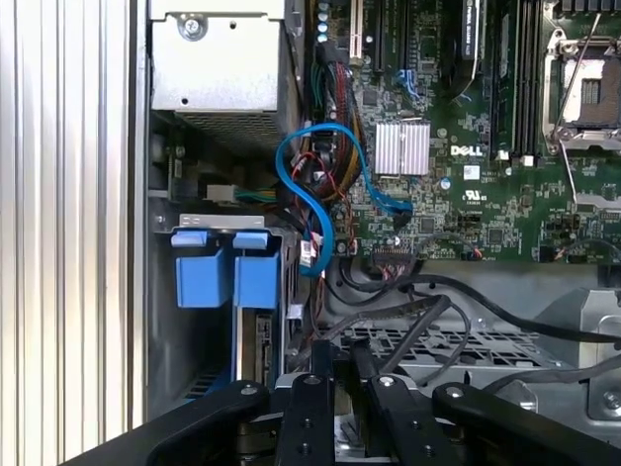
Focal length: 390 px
Operator: How much farther into the scene does the spot at (x=518, y=54) lie than the spot at (x=164, y=51)?
Robot: 125 millimetres
Operator: Quick one: depth of the spot at (x=455, y=281)?
Robot: 339 millimetres
Operator: Depth-wise, which is further back, the spot at (x=144, y=344) or the spot at (x=428, y=104)?
Robot: The spot at (x=428, y=104)
